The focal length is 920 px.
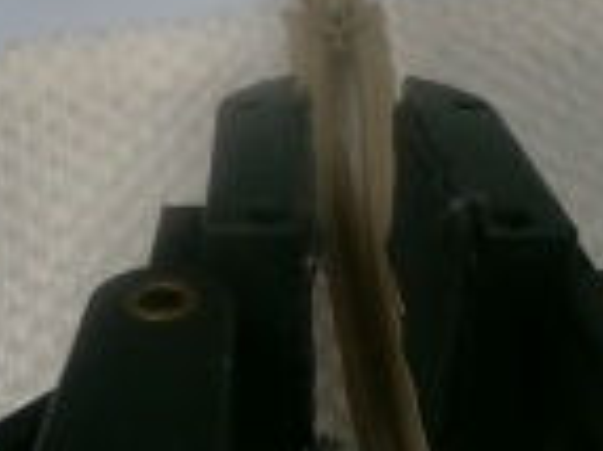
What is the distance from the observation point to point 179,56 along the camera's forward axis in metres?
0.141

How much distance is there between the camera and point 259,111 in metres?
0.089

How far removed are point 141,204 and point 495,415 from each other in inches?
2.85

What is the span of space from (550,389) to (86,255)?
0.255ft

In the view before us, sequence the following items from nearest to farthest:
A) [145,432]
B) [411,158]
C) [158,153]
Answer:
[145,432] → [411,158] → [158,153]

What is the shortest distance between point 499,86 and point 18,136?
0.075m

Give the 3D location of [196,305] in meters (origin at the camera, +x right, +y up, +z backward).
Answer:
(-0.008, -0.006, -0.067)

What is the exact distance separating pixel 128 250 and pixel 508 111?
6.2 centimetres

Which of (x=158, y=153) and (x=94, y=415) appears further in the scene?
(x=158, y=153)

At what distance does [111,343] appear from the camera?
6.3 centimetres

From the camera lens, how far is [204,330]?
0.064m

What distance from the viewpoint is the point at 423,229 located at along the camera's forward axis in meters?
0.080

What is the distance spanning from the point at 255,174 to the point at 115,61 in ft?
0.233

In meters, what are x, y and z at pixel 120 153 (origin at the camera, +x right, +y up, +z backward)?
(-0.027, 0.011, -0.136)

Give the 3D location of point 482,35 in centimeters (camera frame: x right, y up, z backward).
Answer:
(2.9, 3.1, -14.9)

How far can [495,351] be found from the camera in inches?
2.86

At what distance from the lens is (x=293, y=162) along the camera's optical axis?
0.079 m

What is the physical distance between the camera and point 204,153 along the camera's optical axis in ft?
0.448

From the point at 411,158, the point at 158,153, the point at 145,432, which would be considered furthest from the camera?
the point at 158,153

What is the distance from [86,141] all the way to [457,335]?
0.263 feet

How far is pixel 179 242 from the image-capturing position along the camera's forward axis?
0.252 ft
